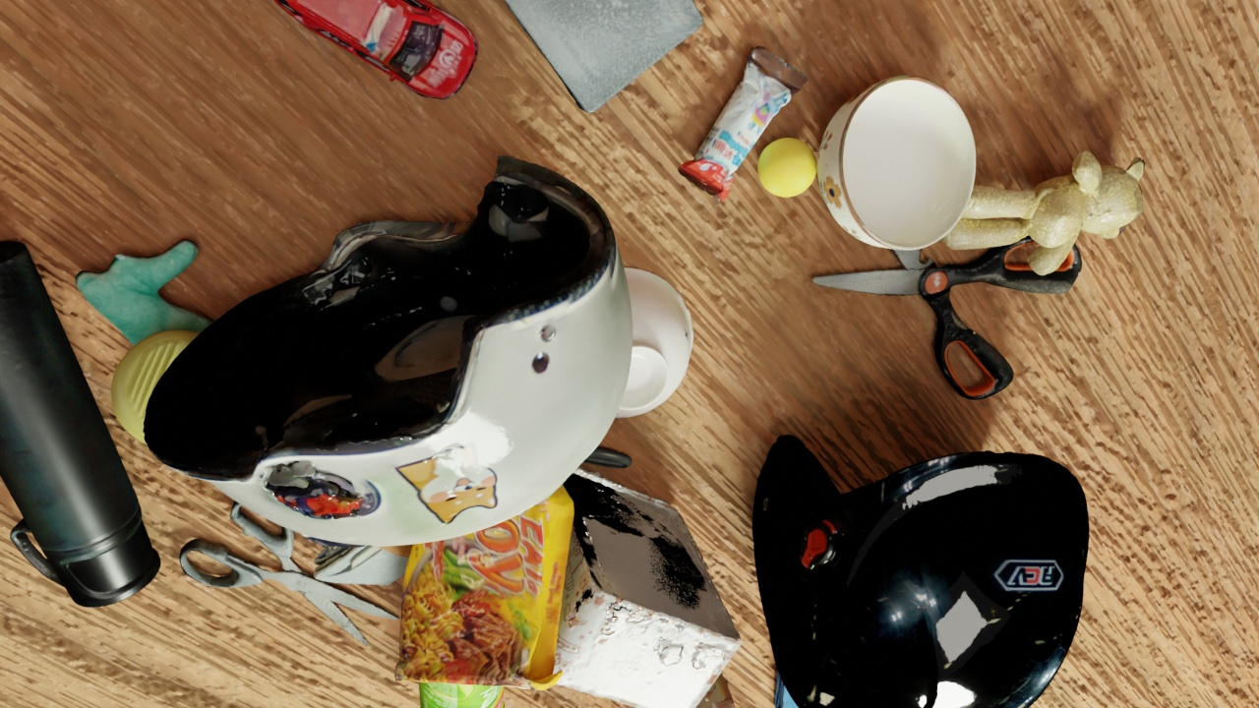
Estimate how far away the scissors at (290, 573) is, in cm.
69.9
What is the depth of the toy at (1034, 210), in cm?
66.5
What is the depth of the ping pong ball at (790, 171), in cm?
62.2
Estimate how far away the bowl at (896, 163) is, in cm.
61.8
